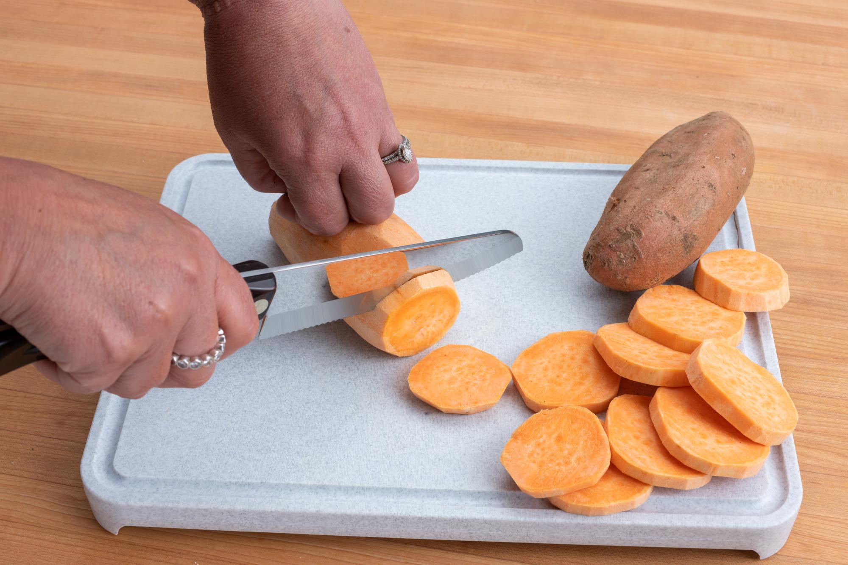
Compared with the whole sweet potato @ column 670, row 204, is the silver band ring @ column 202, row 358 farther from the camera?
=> no
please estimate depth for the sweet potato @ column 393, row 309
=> It's about 55.2 cm away.
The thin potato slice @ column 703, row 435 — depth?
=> That's 51.7 cm.
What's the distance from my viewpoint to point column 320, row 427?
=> It's roughly 54.9 cm from the lens.
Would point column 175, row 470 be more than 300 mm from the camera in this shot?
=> yes
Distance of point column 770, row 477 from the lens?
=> I'd estimate 53.1 cm.
